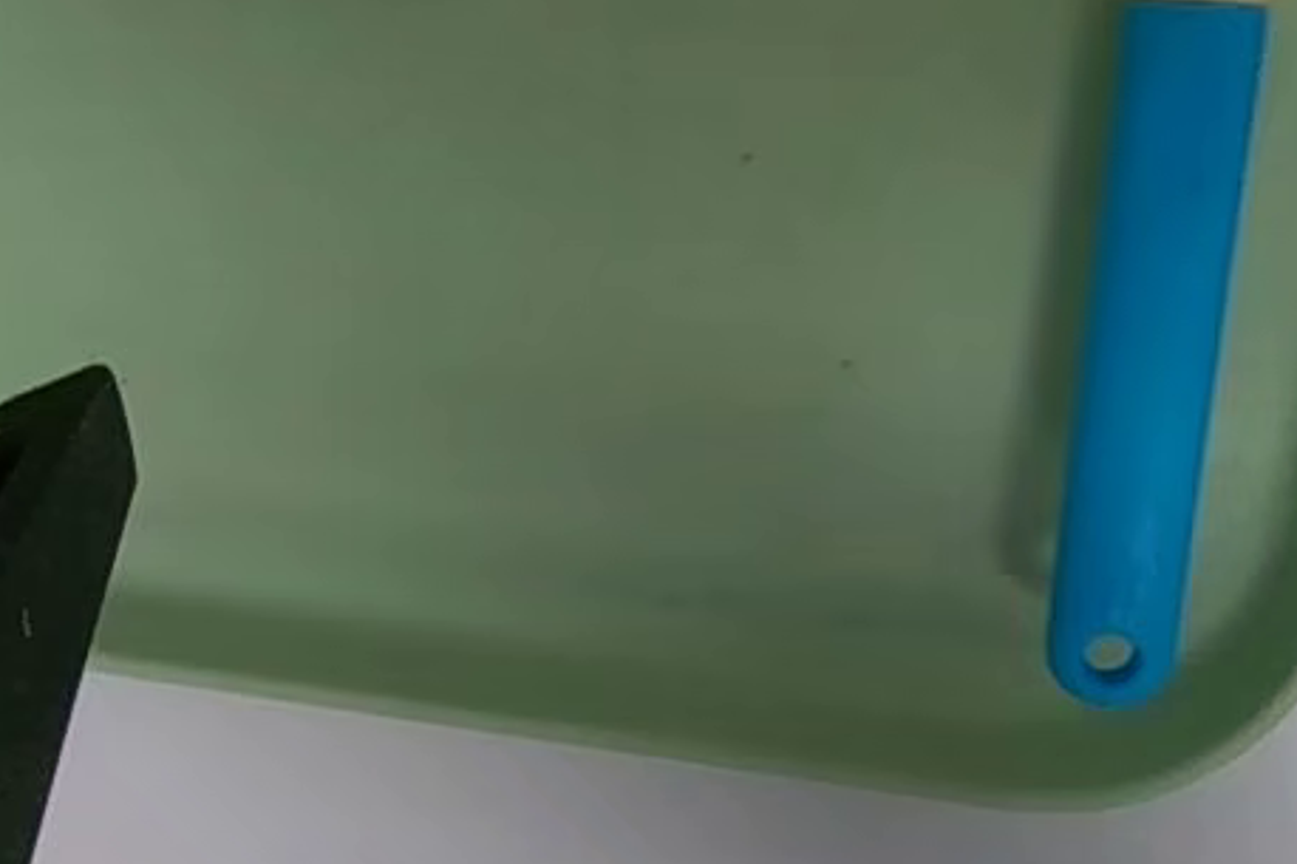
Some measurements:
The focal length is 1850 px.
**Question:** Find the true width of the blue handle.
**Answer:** Around 1.5 centimetres.

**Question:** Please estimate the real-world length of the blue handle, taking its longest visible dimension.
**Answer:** Around 7.7 centimetres.

